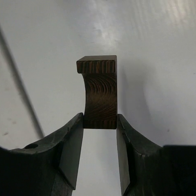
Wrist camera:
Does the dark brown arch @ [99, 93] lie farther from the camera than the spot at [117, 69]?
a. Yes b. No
b. No
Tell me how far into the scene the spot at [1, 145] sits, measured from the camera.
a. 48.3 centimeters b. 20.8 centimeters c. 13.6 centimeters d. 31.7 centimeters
d. 31.7 centimeters
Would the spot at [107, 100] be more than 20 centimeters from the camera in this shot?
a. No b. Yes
a. No
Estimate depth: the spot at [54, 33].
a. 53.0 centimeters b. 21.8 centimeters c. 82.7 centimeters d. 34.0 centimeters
b. 21.8 centimeters
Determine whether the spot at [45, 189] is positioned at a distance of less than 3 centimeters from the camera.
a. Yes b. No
b. No
